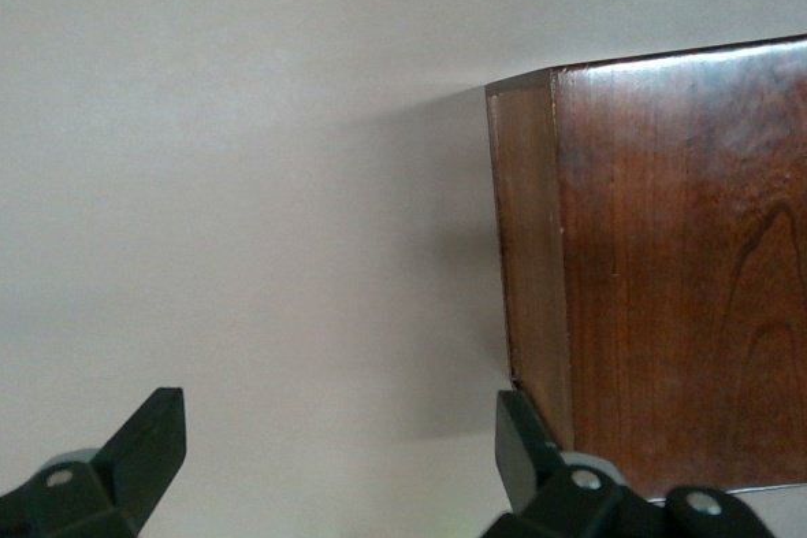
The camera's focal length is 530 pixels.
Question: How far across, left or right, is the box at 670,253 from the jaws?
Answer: Right by 8.9 in

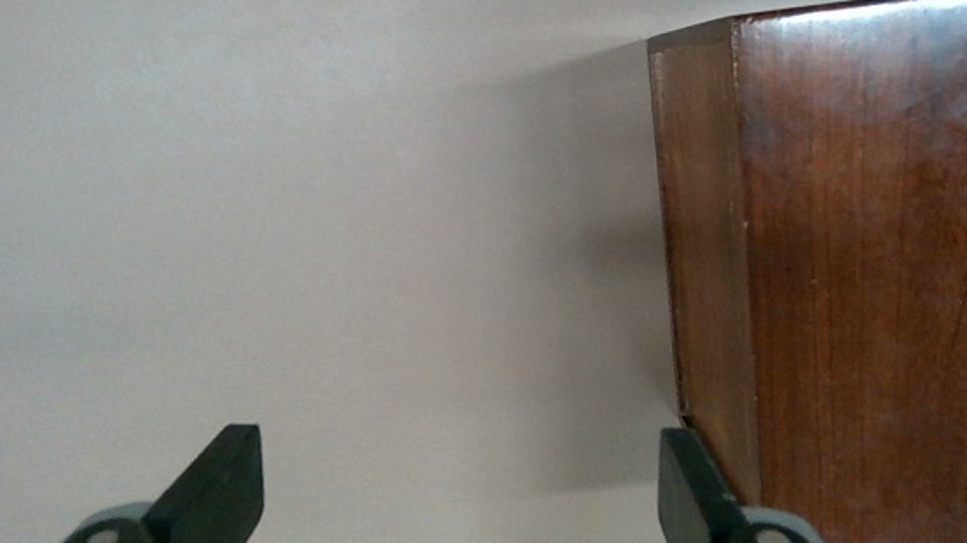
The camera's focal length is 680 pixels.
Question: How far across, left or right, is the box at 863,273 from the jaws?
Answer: Right by 8.5 in

